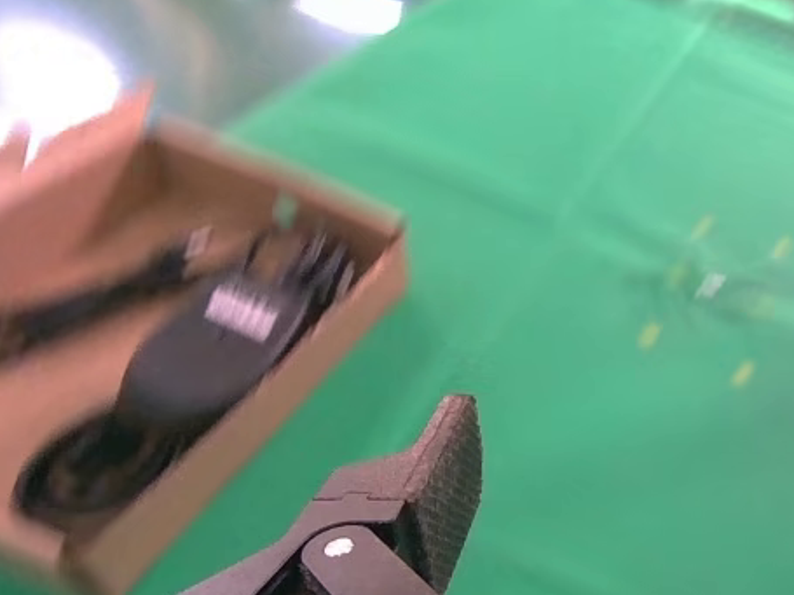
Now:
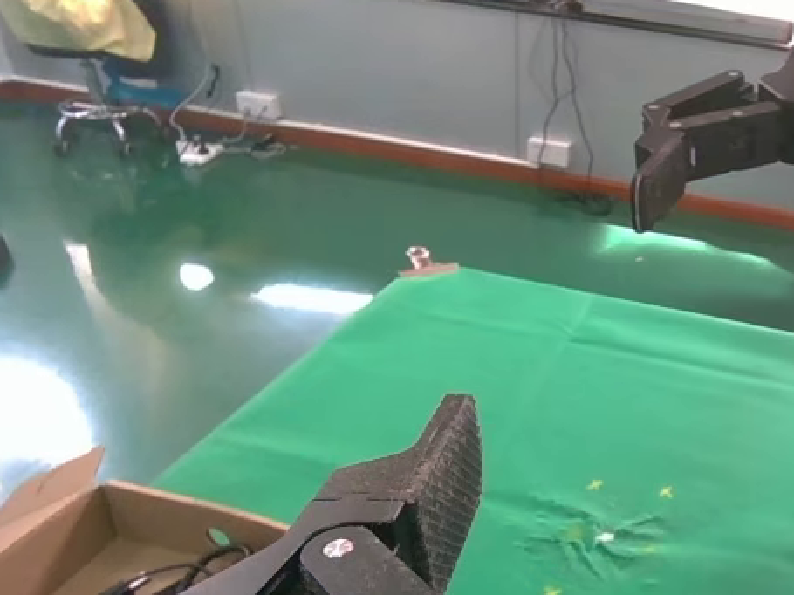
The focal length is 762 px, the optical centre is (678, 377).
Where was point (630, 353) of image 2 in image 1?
[748, 91]
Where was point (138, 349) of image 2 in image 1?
[181, 33]
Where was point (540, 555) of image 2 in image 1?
[638, 294]
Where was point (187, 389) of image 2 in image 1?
[233, 85]
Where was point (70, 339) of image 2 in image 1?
[108, 9]
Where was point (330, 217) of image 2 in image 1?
out of view
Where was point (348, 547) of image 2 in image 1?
on the gripper
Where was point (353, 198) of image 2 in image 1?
out of view
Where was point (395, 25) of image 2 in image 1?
out of view
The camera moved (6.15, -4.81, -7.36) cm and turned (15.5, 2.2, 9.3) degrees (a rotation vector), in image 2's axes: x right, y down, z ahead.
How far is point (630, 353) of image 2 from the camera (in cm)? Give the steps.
In image 1: (748, 91)
Lens distortion: small
Without the rotation = (748, 91) rotated by (-15.5, -2.2, -9.3) degrees = (687, 304)
Disparity in x = 687 - 630 = 57 px
Pixels from centre = 687 - 678 = 9 px
Depth = (focal length * move right - pixels from centre * move ahead) / disparity = (762 * 6.15 - 9 * (-7.36)) / 57 = (4686.3 - (-66.24)) / 57 = 4752.54 / 57 = 83.4 cm
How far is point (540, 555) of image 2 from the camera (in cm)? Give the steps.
In image 1: (638, 294)
Lens distortion: small
Without the rotation = (638, 294) rotated by (-15.5, -2.2, -9.3) degrees = (612, 511)
Disparity in x = 612 - 540 = 72 px
Pixels from centre = 612 - 678 = -66 px
Depth = (focal length * move right - pixels from centre * move ahead) / disparity = (762 * 6.15 - (-66) * (-7.36)) / 72 = (4686.3 - 485.76) / 72 = 4200.54 / 72 = 58.3 cm
